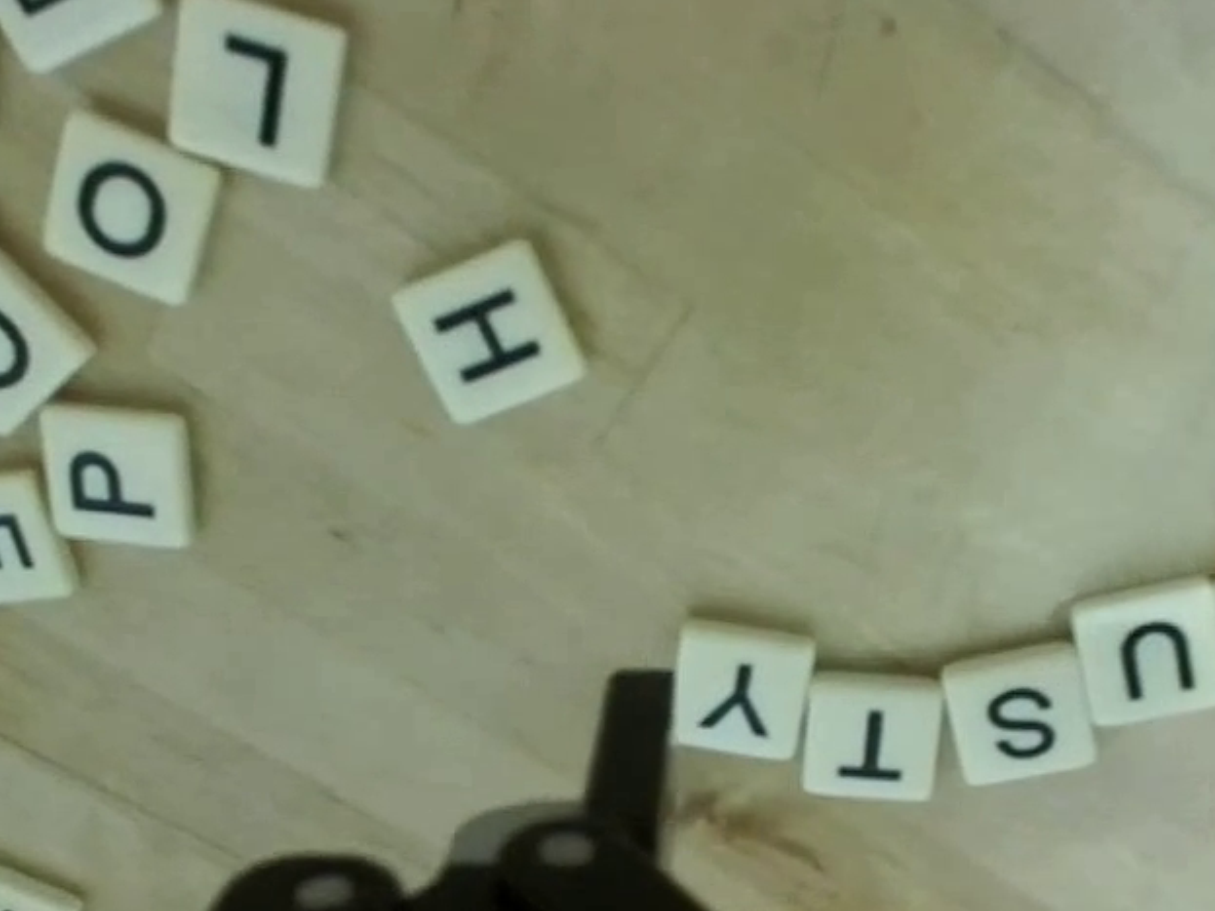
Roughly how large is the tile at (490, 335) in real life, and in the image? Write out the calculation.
Real span ≈ 1.9 cm
Endpoints: (457, 265), (522, 403)
Span in the image = √((522 - 457)² + (403 - 265)²) = 153 px
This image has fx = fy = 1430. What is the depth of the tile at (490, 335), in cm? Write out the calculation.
Depth = focal length × real span / span in the image = 1430 × 1.9 / 153 = 17.8 cm
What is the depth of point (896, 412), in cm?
18.5
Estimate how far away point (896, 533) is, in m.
0.192
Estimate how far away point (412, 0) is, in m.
0.167
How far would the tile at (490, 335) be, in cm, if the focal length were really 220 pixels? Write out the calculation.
Depth = focal length × real span / span in the image = 220 × 1.9 / 153 = 2.7 cm
